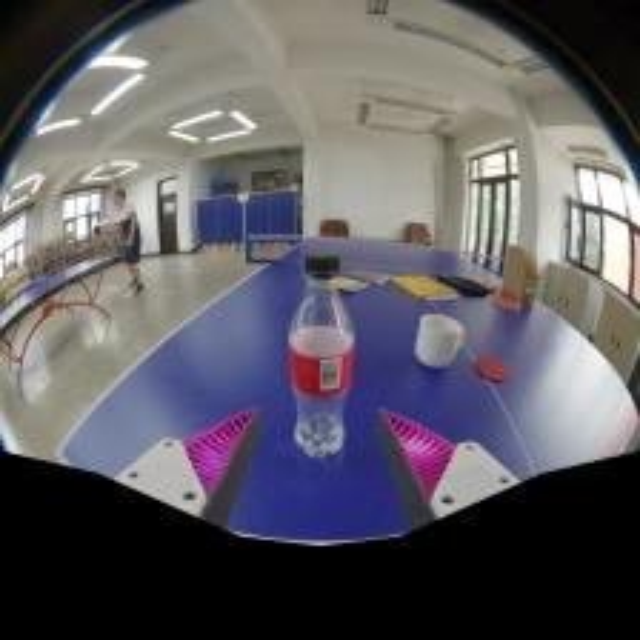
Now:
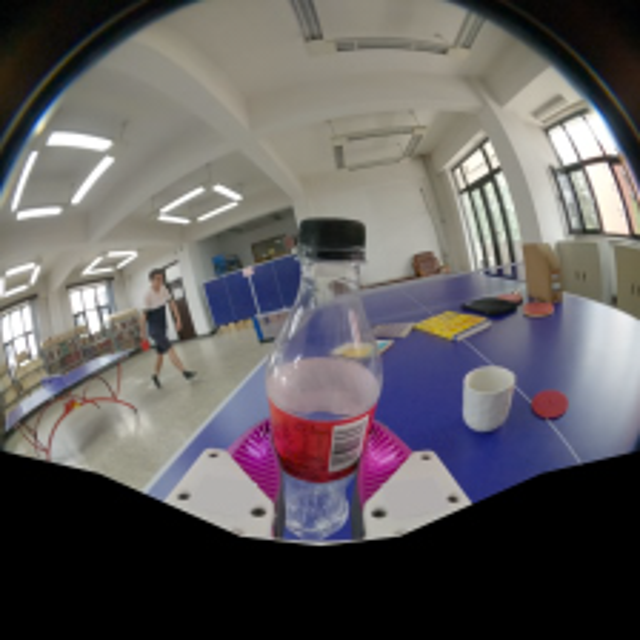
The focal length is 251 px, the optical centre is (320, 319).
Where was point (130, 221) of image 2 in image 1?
[140, 133]
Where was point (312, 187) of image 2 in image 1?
[328, 132]
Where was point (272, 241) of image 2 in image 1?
[274, 174]
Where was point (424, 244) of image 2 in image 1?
[421, 215]
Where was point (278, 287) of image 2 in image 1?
[269, 218]
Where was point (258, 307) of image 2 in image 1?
[245, 233]
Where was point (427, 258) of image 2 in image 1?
[420, 229]
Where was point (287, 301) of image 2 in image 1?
[273, 234]
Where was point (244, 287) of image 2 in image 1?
[235, 212]
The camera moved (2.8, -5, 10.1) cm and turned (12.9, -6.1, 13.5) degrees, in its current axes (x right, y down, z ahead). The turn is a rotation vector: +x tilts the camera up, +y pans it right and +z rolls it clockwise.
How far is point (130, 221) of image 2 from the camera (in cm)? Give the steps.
Same point in image 1: (140, 133)
Lens distortion: too large to triangulate
Depth ≈ 445.1 cm
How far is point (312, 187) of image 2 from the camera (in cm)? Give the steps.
Same point in image 1: (328, 132)
Lens distortion: too large to triangulate
Depth ≈ 607.5 cm
